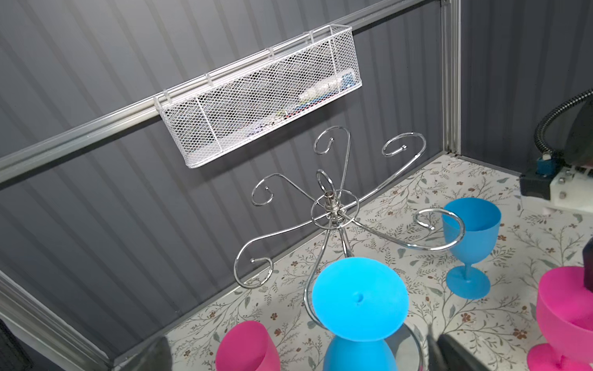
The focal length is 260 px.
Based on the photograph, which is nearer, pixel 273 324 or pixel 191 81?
pixel 191 81

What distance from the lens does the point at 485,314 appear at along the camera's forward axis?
45.4cm

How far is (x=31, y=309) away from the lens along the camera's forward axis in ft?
1.782

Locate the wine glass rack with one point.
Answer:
(331,208)

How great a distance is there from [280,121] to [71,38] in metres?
0.366

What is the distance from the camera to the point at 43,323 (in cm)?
55.5

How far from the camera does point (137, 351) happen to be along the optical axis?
654 mm

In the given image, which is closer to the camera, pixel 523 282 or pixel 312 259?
pixel 523 282

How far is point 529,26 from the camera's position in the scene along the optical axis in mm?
610

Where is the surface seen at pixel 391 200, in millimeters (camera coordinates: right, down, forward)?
(284, 44, 782)

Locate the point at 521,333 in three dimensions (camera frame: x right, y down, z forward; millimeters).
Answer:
(367, 226, 414)

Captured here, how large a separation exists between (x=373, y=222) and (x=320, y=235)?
153 mm

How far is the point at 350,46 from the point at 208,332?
67.3cm

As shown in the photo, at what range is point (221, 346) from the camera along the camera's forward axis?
38.7 cm

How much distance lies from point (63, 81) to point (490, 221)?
76.4 centimetres

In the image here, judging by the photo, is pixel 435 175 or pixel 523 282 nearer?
pixel 523 282

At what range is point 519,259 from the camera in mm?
513

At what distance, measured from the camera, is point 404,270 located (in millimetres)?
579
